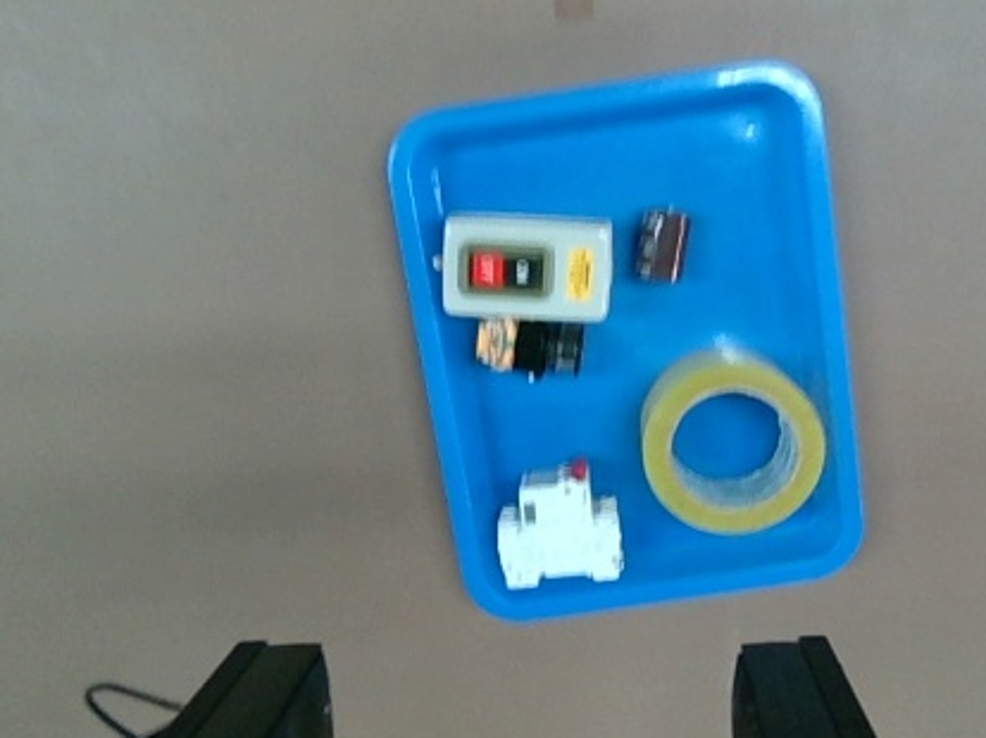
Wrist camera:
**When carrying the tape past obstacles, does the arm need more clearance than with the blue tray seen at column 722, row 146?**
no

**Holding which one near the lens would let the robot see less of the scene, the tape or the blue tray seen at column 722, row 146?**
the blue tray

